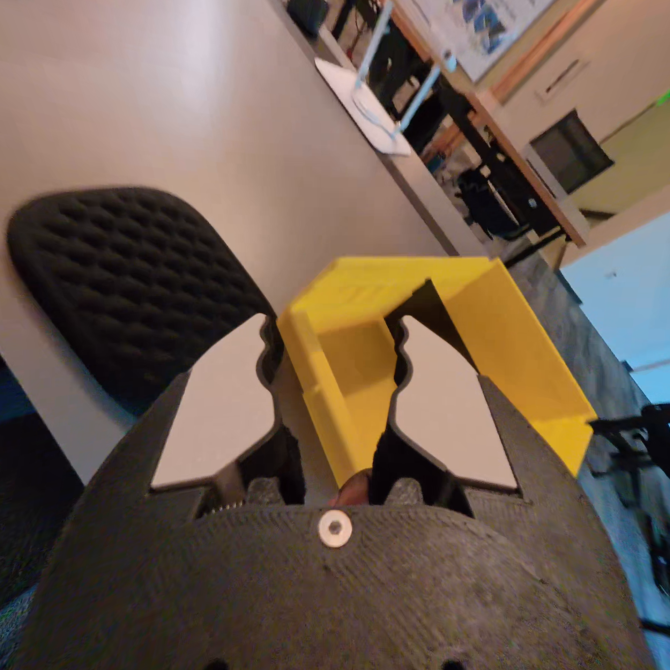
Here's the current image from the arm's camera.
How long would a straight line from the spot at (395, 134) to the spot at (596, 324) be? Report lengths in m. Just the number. 4.74
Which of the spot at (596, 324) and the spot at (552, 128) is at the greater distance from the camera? spot at (596, 324)
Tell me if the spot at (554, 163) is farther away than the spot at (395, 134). Yes.
